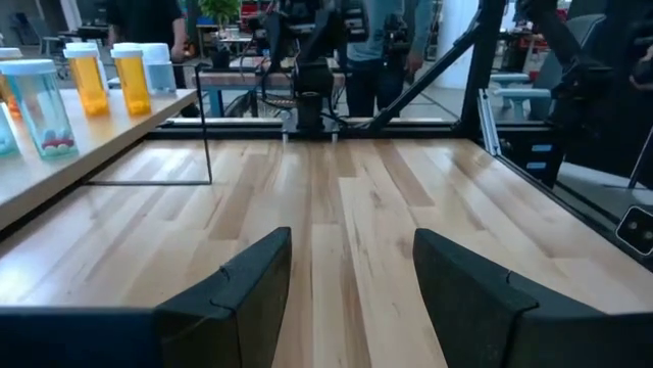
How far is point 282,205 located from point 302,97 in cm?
32.3

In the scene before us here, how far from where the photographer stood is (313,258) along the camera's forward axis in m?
0.36

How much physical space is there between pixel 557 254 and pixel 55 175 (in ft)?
1.54

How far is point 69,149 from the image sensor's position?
0.755 ft

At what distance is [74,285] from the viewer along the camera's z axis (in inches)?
12.48

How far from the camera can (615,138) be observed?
103.95 inches

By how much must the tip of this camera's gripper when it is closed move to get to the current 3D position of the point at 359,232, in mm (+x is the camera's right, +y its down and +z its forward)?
(28, 37, 298)

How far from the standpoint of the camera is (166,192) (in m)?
0.50

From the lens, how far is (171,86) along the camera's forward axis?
414mm

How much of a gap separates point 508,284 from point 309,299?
259 mm

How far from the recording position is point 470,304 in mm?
74

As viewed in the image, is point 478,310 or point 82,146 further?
point 82,146

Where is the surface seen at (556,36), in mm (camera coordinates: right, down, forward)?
(495, -326, 709)

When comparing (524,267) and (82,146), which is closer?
(82,146)

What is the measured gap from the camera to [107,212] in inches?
17.50

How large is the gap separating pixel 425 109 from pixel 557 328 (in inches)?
161.78

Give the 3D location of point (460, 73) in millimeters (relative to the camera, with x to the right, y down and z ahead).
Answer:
(275, -237, 686)

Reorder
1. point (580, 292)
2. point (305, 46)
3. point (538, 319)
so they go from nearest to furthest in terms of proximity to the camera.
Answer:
1. point (538, 319)
2. point (580, 292)
3. point (305, 46)

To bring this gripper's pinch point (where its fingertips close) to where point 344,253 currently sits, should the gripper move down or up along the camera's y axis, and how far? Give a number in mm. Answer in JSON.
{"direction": "down", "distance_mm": 55}

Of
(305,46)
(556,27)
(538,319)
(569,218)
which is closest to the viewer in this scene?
(538,319)

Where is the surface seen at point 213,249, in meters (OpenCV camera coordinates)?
(-0.130, 0.071, 0.372)

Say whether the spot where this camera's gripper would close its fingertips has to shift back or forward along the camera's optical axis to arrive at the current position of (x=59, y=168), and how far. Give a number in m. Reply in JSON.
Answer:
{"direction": "forward", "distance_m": 0.098}

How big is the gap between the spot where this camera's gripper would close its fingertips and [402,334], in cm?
19.9

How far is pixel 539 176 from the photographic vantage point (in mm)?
785

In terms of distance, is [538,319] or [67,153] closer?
[538,319]

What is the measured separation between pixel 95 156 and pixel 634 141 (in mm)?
3486

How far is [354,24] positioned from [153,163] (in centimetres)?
42.6
